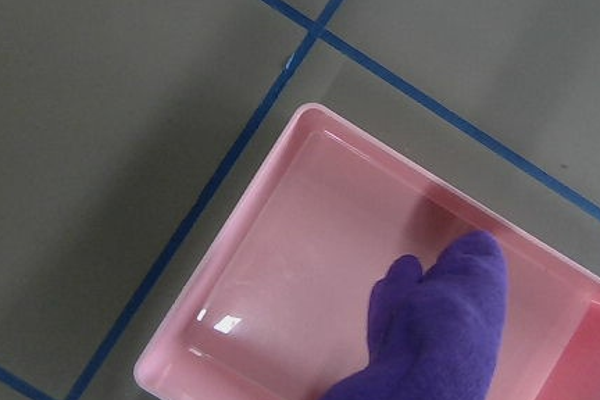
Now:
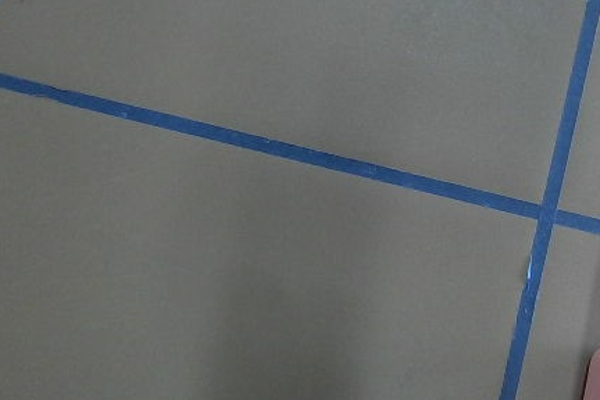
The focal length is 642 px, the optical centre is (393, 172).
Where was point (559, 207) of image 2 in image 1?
[326, 27]
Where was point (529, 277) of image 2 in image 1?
[287, 67]
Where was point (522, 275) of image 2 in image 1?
[283, 65]
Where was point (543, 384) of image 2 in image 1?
[269, 140]
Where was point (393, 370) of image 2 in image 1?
[169, 95]
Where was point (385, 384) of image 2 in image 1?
[160, 102]
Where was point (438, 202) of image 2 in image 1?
out of view
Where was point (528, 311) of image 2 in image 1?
[277, 90]
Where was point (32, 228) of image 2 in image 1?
out of view
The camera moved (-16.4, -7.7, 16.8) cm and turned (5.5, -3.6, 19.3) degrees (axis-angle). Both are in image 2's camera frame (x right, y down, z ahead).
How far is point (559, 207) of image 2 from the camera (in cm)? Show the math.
Same point in image 1: (326, 27)
Lens distortion: small
Corrected for the turn = (326, 27) rotated by (-5.5, 3.6, -19.3) degrees = (334, 113)
Disparity in x = 334 − 559 = -225 px
Pixels from centre = 334 − 393 = -59 px
Depth = (focal length × move right − pixels from centre × move ahead) / disparity = (642 × (-16.4) − (-59) × 16.8) / (-225) = (-10528.8 − (-991.2)) / (-225) = -9537.6 / (-225) = 42.4 cm
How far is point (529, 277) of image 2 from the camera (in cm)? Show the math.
Same point in image 1: (287, 67)
Lens distortion: small
Corrected for the turn = (287, 67) rotated by (-5.5, 3.6, -19.3) degrees = (310, 162)
Disparity in x = 310 − 529 = -219 px
Pixels from centre = 310 − 393 = -83 px
Depth = (focal length × move right − pixels from centre × move ahead) / disparity = (642 × (-16.4) − (-83) × 16.8) / (-219) = (-10528.8 − (-1394.4)) / (-219) = -9134.4 / (-219) = 41.7 cm
